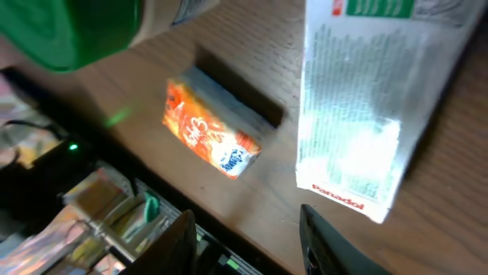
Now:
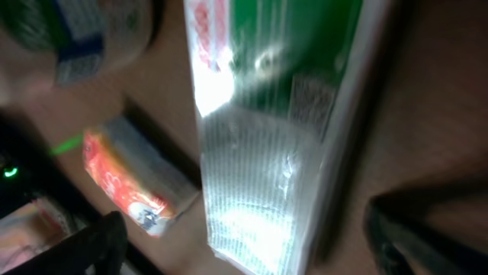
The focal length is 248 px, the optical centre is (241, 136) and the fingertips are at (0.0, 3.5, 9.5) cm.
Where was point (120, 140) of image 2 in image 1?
[200, 88]
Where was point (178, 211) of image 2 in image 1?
[262, 146]
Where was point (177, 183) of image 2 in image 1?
[257, 122]
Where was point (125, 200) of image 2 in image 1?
[210, 143]
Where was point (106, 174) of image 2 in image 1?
[191, 120]
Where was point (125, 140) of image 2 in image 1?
[204, 87]
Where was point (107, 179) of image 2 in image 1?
[192, 124]
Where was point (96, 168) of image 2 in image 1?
[179, 117]
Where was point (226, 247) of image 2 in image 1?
[316, 170]
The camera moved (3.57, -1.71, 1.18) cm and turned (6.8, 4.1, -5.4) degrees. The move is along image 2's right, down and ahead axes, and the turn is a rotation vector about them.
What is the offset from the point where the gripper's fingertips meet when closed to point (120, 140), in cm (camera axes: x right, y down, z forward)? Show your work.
Match in image 1: (200, 88)
Lens distortion: small
Corrected for the turn = (200, 88) rotated by (-6.8, -4.1, 5.4) degrees = (186, 113)
Disparity in x = 186 - 120 = 66 px
Pixels from centre = 186 - 241 = -55 px
Depth = (focal length * move right - pixels from centre * move ahead) / disparity = (248 * 3.57 - (-55) * 1.18) / 66 = (885.36 - (-64.9)) / 66 = 950.26 / 66 = 14.4 cm
Right of the camera = (x - centre x) * depth / focal length = (120 - 241) * 14.4 / 248 = -7.0 cm
Down from the camera = (y - centre y) * depth / focal length = (140 - 136) * 14.4 / 248 = 0.2 cm
From the fingertips = (right, down, depth) - fingertips = (-7.0, 0.2, 14.4) - (0.0, 3.5, 9.5) = (-7.0, -3.3, 4.9) cm
Is that point where the fingertips would close? no
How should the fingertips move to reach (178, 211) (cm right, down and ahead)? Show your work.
Match in image 1: (262, 146)
Lens distortion: small
Corrected for the turn = (262, 146) rotated by (-6.8, -4.1, 5.4) degrees = (242, 177)
Disparity in x = 242 - 178 = 64 px
Pixels from centre = 242 - 241 = 1 px
Depth = (focal length * move right - pixels from centre * move ahead) / disparity = (248 * 3.57 - 1 * 1.18) / 64 = (885.36 - 1.18) / 64 = 884.18 / 64 = 13.8 cm
Right of the camera = (x - centre x) * depth / focal length = (178 - 241) * 13.8 / 248 = -3.5 cm
Down from the camera = (y - centre y) * depth / focal length = (211 - 136) * 13.8 / 248 = 4.2 cm
From the fingertips = (right, down, depth) - fingertips = (-3.5, 4.2, 13.8) - (0.0, 3.5, 9.5) = (-3.5, 0.7, 4.3) cm
Is that point where the fingertips would close? no
